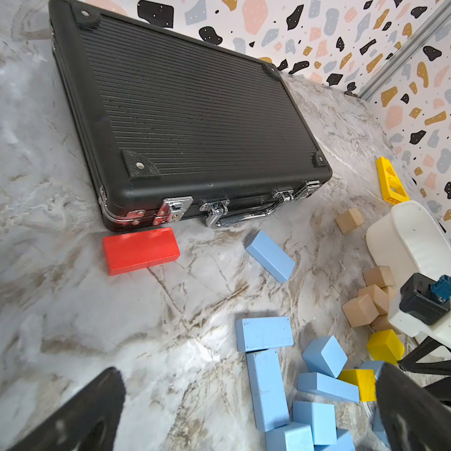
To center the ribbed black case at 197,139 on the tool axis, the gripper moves 5 cm left and 5 cm up.
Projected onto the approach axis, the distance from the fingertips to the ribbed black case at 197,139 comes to 20 cm.
